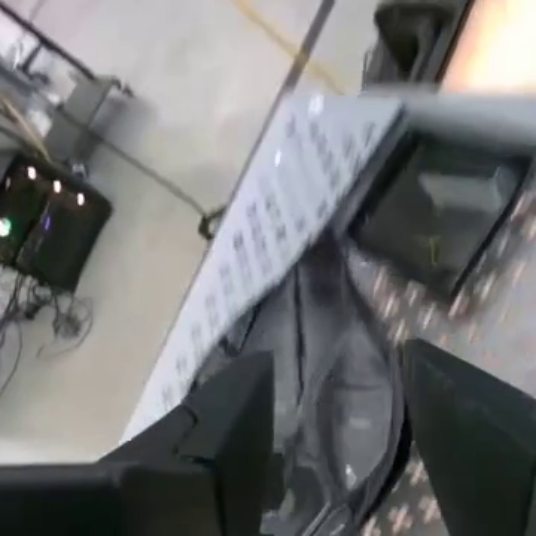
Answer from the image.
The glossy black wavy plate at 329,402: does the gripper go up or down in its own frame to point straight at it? It's down in the gripper's frame.
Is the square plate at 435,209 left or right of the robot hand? Should be right.
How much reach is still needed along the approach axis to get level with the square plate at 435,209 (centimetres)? That'd be 8.2cm.
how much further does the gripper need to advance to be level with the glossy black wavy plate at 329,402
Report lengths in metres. About 0.039m, forward only.
